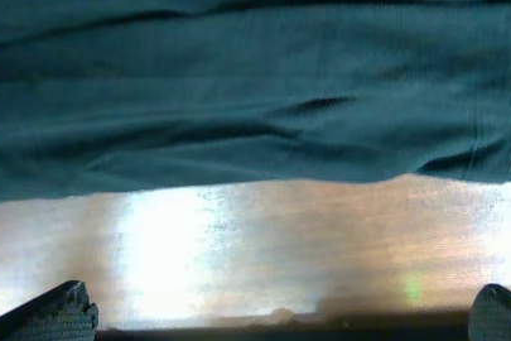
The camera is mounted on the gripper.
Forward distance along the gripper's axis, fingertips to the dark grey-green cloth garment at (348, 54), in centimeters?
Close to 16.1cm.
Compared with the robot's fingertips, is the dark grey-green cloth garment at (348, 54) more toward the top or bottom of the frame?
The dark grey-green cloth garment at (348, 54) is nearer the top of the frame than the robot's fingertips.
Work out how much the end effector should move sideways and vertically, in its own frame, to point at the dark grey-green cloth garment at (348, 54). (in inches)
Move 1.4in to the right and 1.0in up.
